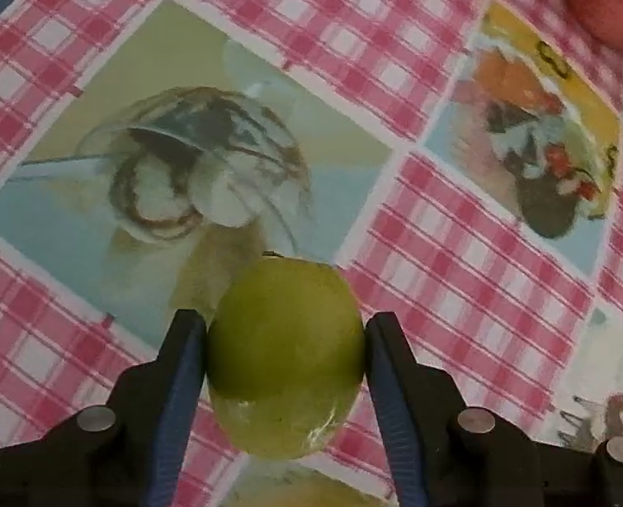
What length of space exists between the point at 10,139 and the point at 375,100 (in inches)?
5.81

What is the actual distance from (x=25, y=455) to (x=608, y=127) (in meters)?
0.318

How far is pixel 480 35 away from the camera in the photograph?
9.27 inches

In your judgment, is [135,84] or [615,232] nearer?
[135,84]

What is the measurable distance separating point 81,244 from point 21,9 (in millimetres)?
102

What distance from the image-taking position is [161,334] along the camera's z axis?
0.167 metres

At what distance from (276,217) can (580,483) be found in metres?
0.142

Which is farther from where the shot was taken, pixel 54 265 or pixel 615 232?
pixel 615 232

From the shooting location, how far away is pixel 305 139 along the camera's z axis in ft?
0.641

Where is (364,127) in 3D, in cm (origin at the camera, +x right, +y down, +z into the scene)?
(2.2, -5.1, 20.4)

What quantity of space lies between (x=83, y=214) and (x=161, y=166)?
0.033 m

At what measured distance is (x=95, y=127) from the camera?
0.168 m

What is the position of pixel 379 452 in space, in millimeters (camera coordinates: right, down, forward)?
(27, 78, 187)

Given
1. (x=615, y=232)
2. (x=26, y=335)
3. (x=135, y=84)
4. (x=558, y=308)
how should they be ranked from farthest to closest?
(x=615, y=232)
(x=558, y=308)
(x=135, y=84)
(x=26, y=335)

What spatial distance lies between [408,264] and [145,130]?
4.52 inches

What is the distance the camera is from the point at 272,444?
0.117 m

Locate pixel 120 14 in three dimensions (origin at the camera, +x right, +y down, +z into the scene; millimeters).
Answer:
(-77, -95, 177)

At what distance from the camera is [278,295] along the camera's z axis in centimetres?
11.1

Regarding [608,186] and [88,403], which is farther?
[608,186]

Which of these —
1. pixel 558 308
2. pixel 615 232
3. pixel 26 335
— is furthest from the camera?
pixel 615 232

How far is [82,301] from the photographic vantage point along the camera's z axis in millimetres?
159

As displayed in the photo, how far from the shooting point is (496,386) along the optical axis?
21.0 centimetres

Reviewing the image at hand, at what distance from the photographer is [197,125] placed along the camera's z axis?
18.2 cm
